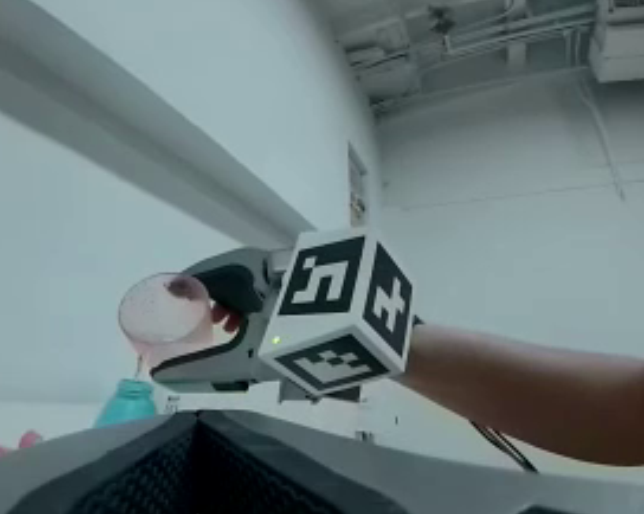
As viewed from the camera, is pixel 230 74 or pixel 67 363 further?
pixel 230 74

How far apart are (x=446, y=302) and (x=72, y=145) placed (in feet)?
8.351

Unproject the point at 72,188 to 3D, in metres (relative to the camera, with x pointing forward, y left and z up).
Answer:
(0.653, 0.545, 0.156)

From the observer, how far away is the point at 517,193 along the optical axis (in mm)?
2691

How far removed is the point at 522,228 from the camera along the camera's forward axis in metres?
2.627

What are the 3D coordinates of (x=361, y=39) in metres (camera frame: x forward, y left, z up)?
(2.370, -0.353, 1.505)

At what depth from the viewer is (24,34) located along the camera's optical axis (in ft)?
1.546

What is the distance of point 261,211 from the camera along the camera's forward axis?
141.1 centimetres

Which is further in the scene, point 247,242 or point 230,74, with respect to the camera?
point 247,242

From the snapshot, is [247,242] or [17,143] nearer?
[17,143]

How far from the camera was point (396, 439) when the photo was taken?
7.713ft

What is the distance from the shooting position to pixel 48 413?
47.3cm

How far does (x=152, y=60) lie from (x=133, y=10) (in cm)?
13.4

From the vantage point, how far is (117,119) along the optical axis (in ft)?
2.530

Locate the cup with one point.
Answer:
(162,313)

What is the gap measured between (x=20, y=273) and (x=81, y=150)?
1.084 ft

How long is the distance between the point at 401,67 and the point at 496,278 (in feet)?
5.455

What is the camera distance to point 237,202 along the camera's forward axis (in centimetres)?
127.7
